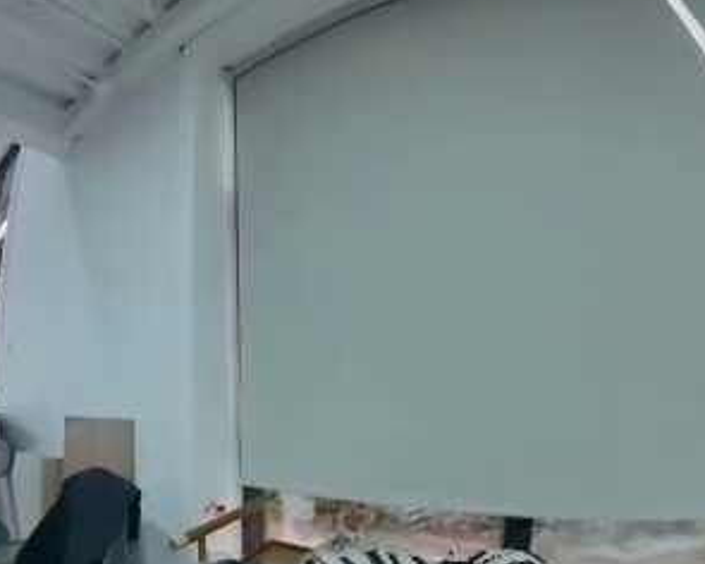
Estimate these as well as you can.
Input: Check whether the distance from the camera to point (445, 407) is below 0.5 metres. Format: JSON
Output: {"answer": false}
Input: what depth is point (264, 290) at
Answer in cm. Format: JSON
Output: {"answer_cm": 124.4}
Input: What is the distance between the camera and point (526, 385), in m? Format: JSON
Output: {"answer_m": 0.880}
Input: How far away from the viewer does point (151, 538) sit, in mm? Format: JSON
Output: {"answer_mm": 920}
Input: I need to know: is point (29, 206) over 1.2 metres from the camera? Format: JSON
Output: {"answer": true}
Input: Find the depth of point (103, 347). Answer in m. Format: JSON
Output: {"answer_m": 1.246}
